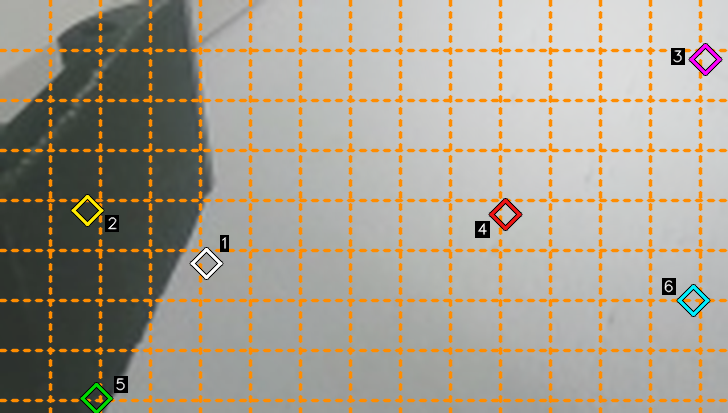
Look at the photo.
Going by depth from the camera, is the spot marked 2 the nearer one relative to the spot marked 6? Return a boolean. true
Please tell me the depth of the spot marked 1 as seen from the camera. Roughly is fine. roughly 204 millimeters
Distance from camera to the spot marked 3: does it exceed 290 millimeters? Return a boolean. false
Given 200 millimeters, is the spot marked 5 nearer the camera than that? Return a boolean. true
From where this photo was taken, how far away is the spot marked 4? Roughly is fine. roughly 198 millimeters
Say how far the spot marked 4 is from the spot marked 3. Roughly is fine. roughly 65 millimeters
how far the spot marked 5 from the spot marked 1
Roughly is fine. roughly 117 millimeters
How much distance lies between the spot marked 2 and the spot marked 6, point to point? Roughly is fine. roughly 136 millimeters
